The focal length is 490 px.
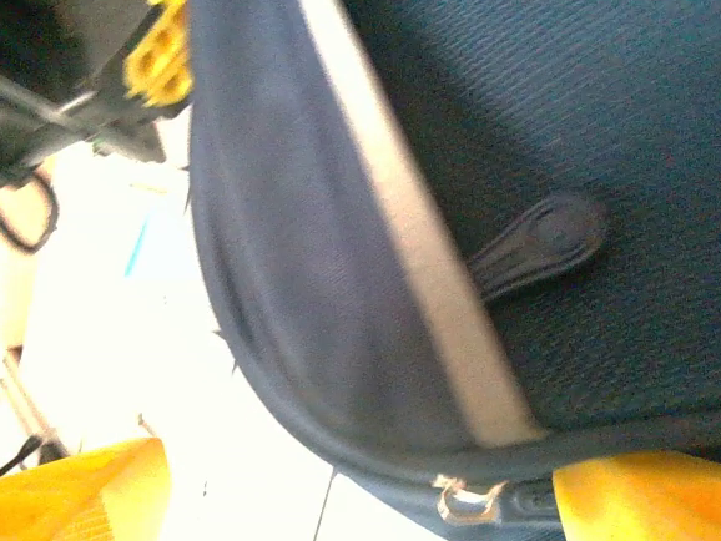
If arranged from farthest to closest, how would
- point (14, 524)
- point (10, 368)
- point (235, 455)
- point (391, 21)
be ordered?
point (10, 368)
point (235, 455)
point (391, 21)
point (14, 524)

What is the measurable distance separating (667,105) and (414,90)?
4.7 cm

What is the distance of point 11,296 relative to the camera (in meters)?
0.62

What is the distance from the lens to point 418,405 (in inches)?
3.82

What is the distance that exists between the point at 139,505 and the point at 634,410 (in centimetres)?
8.2

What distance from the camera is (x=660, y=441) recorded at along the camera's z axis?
75 mm

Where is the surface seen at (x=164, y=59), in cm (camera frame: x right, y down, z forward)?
(-7.9, -8.5, 19.7)

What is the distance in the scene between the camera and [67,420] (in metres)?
0.49

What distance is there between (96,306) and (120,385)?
0.09m

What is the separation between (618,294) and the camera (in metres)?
0.08

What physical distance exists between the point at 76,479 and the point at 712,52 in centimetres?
11.6

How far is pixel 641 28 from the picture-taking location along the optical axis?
3.27 inches

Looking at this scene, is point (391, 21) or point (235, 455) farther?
point (235, 455)

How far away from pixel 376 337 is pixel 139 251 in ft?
1.18

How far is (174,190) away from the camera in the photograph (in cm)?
37.6

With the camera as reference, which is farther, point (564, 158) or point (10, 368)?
point (10, 368)

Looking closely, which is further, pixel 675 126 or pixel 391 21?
pixel 391 21

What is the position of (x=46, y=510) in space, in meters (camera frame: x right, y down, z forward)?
(-0.043, 0.033, 0.064)

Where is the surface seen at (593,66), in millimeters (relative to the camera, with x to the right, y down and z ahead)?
(41, -36, 87)

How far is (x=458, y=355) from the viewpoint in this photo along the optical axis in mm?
93

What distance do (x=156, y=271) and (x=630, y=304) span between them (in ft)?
1.21

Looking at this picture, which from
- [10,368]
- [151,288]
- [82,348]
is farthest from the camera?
[10,368]

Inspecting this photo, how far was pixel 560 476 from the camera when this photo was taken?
0.09 meters
